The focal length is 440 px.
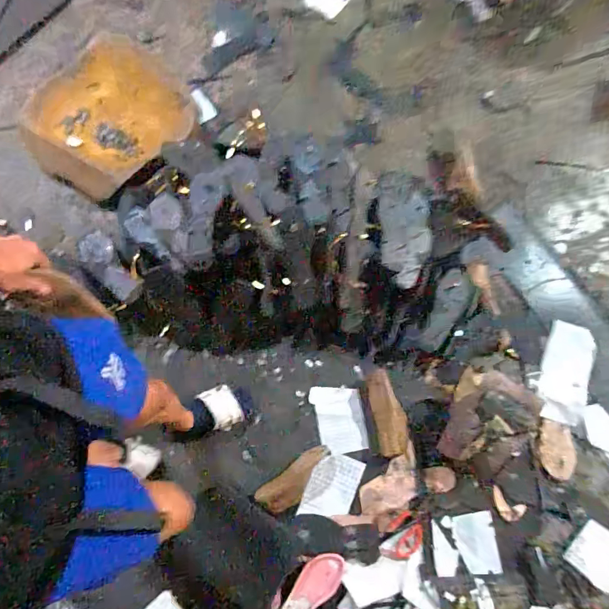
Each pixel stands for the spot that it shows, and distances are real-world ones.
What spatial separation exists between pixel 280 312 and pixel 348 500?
0.539 m

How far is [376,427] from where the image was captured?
3.985 ft

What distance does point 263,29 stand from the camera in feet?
4.821

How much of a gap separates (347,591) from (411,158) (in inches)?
49.38

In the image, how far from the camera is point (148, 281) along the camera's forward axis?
118.5 cm

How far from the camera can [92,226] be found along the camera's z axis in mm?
1381

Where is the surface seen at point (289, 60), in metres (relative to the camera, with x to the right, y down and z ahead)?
(-0.057, -0.795, 1.485)

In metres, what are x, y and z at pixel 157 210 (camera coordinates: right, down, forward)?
(-0.402, -0.251, 1.177)

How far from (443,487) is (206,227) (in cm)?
93.9

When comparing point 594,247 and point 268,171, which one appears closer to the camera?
point 268,171

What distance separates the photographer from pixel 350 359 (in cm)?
124.5

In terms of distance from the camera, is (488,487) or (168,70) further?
(168,70)

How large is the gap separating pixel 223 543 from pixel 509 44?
70.63 inches

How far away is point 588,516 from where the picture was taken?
48.49 inches

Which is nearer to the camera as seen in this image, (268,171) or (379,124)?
(268,171)

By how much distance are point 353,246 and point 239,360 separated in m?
0.442

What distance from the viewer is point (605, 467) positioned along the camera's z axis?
1.265m

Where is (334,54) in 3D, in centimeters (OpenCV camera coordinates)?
(9.2, -82.8, 151.8)

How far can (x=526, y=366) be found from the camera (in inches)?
52.23

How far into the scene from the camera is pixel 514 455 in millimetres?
1188

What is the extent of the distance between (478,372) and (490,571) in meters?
0.518
